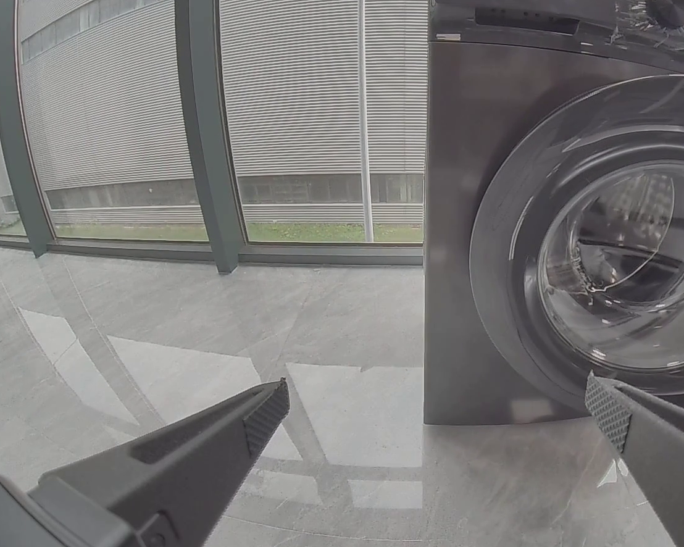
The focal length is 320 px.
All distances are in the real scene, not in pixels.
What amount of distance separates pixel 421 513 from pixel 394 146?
104.2cm

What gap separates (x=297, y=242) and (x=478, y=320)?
100.5cm

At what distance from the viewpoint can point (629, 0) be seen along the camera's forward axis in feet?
0.574

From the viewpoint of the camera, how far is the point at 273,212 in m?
1.320

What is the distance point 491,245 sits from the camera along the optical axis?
1.186ft

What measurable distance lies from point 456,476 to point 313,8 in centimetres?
134.1

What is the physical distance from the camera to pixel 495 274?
0.384 metres

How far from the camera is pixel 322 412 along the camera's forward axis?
0.742 meters

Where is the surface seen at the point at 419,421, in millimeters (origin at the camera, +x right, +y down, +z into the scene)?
(157, 334, 678)

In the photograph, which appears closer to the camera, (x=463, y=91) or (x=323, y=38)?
(x=463, y=91)

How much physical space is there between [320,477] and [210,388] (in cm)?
38.6

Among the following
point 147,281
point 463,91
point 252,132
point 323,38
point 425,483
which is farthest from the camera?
point 147,281

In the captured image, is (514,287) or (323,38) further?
(323,38)

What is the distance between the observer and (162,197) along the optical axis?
1373 mm

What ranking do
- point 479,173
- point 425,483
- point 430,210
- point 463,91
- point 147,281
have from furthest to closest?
point 147,281
point 425,483
point 430,210
point 479,173
point 463,91

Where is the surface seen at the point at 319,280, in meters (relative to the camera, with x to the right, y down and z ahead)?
(-0.084, 0.027, 1.219)

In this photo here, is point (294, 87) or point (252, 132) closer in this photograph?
point (294, 87)

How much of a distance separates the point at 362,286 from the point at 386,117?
59.7 cm

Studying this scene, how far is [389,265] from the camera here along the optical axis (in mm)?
1256

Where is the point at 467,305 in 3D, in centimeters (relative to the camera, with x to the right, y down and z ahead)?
(18.2, 5.1, 45.1)

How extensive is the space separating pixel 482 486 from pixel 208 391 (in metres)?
0.678

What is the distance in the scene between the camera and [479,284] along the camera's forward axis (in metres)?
0.394

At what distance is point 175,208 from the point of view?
1385 millimetres
